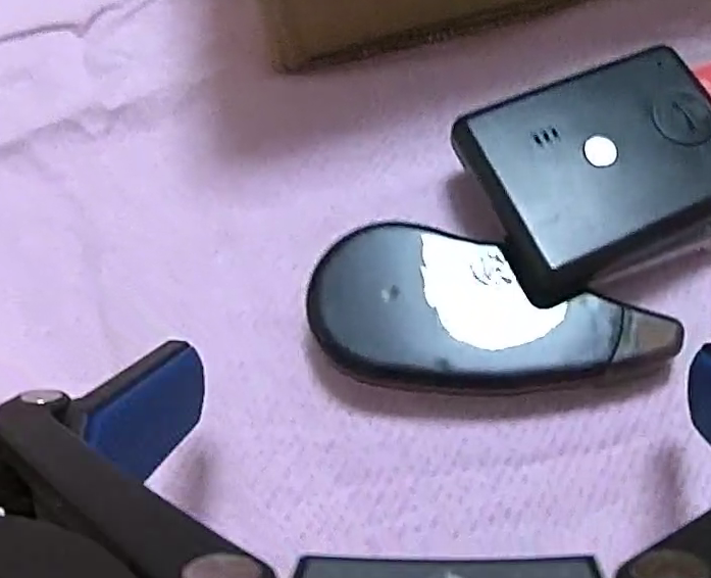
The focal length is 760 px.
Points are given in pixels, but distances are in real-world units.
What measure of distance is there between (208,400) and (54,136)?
0.099 m

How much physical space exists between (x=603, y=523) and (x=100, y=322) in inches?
5.19

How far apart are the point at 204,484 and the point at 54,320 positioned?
61mm

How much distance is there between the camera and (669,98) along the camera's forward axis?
0.579ft

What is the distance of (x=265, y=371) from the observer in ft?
0.597

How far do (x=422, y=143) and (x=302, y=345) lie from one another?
0.210ft

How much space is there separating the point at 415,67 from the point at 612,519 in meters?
0.134

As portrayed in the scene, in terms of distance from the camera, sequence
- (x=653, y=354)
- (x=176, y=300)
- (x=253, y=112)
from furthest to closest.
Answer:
(x=253, y=112)
(x=176, y=300)
(x=653, y=354)

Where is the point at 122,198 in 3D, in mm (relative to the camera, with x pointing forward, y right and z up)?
(206, -66, 24)

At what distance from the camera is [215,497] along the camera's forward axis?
0.560ft

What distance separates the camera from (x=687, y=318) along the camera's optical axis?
17.4 centimetres

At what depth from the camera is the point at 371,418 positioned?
174 millimetres

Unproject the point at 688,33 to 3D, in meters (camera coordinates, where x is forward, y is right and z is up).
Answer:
(0.208, 0.102, 0.077)

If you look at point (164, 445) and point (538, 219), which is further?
point (538, 219)

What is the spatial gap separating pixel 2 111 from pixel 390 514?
17.2 centimetres

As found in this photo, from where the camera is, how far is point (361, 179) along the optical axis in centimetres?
20.0

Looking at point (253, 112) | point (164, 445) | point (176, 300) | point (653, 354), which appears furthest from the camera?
point (253, 112)

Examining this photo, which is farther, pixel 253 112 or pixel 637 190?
pixel 253 112

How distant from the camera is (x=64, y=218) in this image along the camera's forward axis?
20.6cm

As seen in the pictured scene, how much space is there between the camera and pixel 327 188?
200mm

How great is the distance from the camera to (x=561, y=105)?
17.8cm

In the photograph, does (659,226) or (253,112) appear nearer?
(659,226)

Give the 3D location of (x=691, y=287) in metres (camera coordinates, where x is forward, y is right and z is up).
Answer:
(0.176, 0.083, -0.001)
